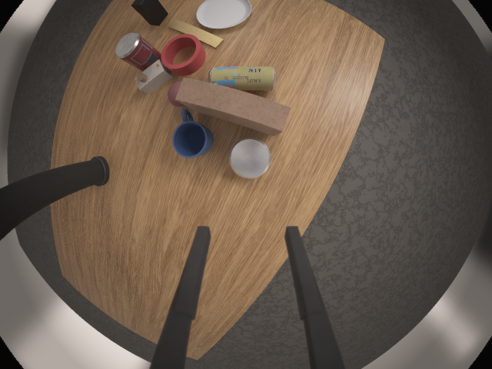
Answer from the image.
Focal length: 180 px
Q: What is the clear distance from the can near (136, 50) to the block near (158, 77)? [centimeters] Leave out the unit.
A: 0.8
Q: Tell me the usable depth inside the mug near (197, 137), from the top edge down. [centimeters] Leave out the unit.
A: 6.5
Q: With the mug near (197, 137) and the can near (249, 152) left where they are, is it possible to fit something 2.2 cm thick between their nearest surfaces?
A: Yes.
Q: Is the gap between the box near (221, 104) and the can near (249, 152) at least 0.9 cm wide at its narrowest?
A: Yes.
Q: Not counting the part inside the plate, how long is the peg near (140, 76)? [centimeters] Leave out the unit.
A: 1.9
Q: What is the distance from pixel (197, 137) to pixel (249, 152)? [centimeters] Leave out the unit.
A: 12.7
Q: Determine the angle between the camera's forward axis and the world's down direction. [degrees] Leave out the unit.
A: 12
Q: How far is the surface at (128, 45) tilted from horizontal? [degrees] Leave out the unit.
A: 1
